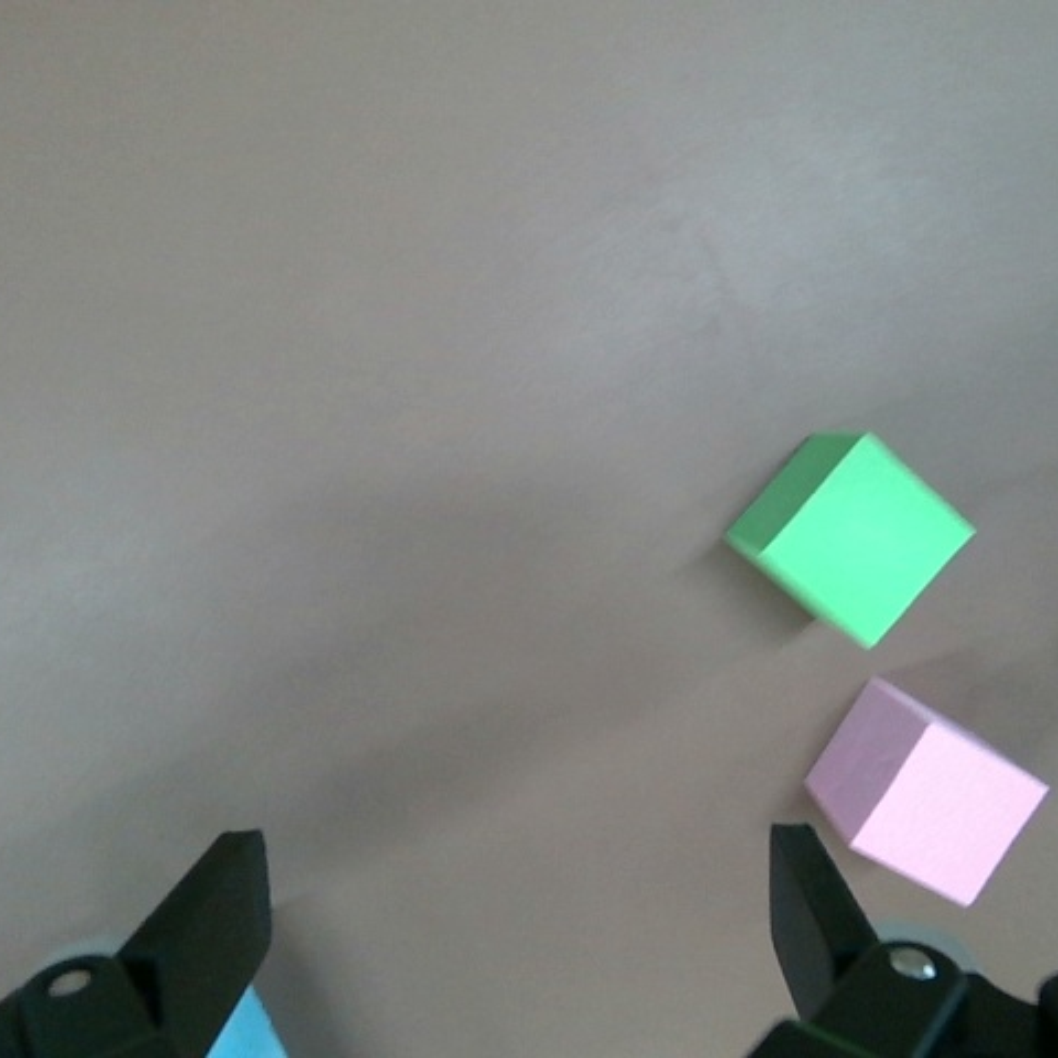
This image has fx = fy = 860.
(1) Plotting raw top-origin pixel (x, y) centers on a standard y-up chart, which point sits nearer the chart's bottom, the loose pink cube located at (929, 790) or the green cube located at (851, 536)?
Options: the green cube | the loose pink cube
Solution: the green cube
(2) For a person standing where the camera is and facing the same way, which hand, left or right, is farther from the green cube located at (851, 536)?
Options: right | left
Solution: left
